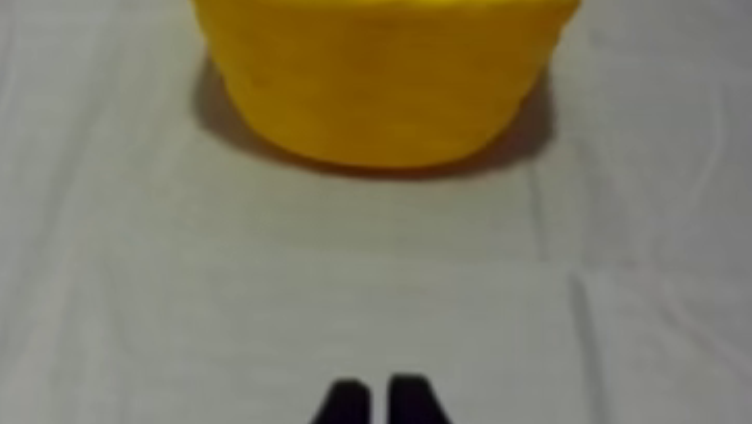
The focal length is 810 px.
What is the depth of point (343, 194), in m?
0.364
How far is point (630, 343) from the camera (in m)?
0.327
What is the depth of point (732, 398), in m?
0.314
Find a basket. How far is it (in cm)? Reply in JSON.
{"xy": [385, 69], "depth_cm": 31.5}
